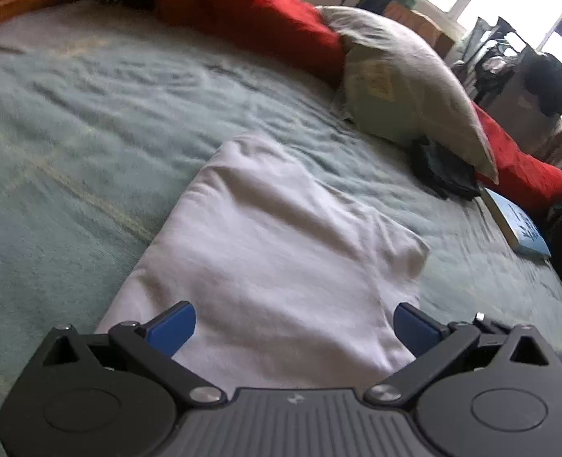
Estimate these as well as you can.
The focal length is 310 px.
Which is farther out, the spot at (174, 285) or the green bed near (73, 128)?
the green bed near (73, 128)

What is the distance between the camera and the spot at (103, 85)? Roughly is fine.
about 30 cm

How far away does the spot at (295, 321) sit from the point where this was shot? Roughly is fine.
about 18 cm

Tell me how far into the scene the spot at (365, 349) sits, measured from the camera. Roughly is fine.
about 18 cm

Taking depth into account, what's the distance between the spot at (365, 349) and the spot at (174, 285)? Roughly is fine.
about 12 cm

